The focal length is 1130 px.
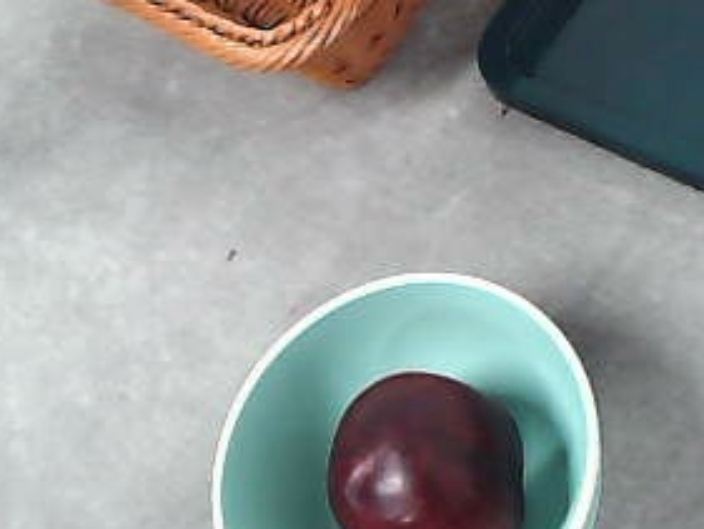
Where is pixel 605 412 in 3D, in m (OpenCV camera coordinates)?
(0.081, 0.048, 0.360)

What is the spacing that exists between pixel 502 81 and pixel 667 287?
0.109 meters

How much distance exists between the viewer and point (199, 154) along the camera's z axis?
0.491 m

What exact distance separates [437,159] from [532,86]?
4.4 cm

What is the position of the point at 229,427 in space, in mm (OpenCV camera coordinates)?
(-38, 51, 350)

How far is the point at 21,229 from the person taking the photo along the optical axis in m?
0.517

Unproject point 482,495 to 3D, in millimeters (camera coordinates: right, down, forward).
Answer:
(37, 65, 316)

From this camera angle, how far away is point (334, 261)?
1.423 feet

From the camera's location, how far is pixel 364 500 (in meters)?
0.317

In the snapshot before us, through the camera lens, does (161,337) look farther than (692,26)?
Yes

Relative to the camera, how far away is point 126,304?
1.540 feet

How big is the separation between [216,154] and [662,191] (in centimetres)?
19.2

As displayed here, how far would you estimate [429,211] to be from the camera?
426mm

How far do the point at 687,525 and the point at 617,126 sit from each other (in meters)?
0.144

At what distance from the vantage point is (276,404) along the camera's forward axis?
0.363 m

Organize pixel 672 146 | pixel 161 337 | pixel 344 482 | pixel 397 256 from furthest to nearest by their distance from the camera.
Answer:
pixel 161 337 > pixel 397 256 > pixel 672 146 > pixel 344 482

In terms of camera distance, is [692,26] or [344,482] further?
[692,26]

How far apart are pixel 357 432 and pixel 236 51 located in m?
0.161

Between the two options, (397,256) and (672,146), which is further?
(397,256)

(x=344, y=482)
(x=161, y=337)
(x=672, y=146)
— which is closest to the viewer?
(x=344, y=482)

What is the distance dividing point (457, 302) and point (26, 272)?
0.233m

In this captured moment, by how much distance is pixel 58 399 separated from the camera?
0.460 metres

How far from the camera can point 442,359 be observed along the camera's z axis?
0.377 metres
